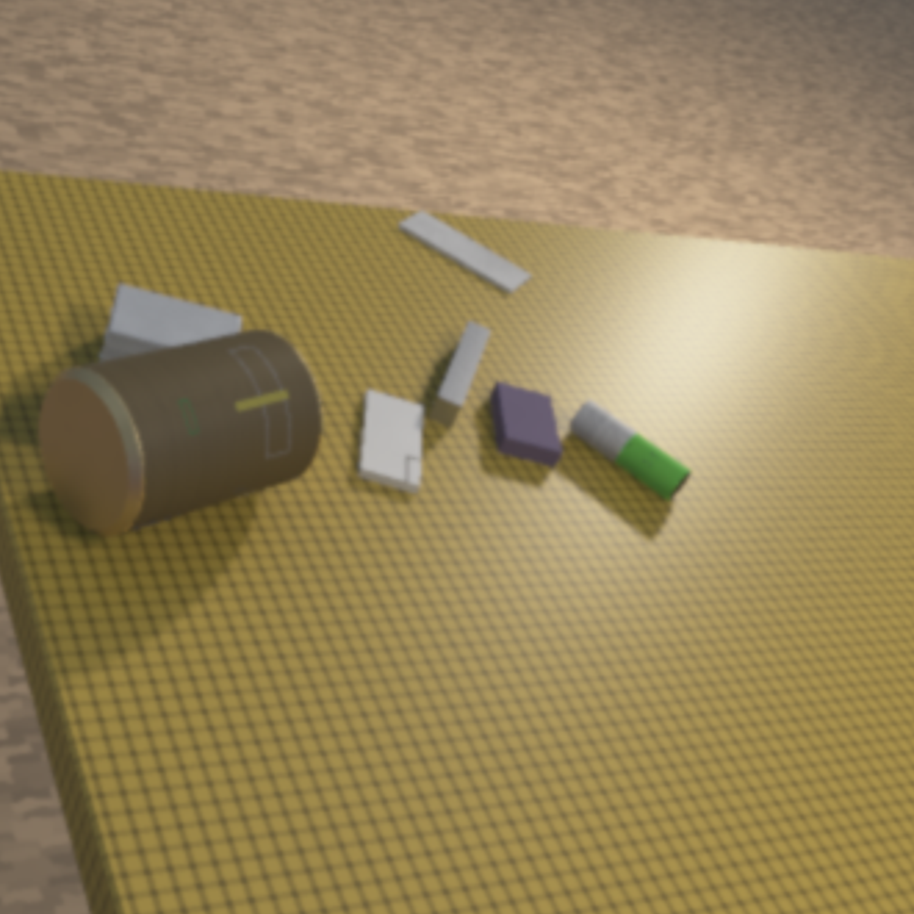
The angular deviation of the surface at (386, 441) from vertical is 90 deg.
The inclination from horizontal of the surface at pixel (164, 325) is 0 deg.
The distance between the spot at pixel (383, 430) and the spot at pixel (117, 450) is 199 millimeters.
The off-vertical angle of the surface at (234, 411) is 50 deg.
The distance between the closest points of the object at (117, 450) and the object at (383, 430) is 49 millimeters.
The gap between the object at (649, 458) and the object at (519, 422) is 10 millimeters.
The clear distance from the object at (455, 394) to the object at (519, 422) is 13 millimeters.
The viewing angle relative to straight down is 56 deg.
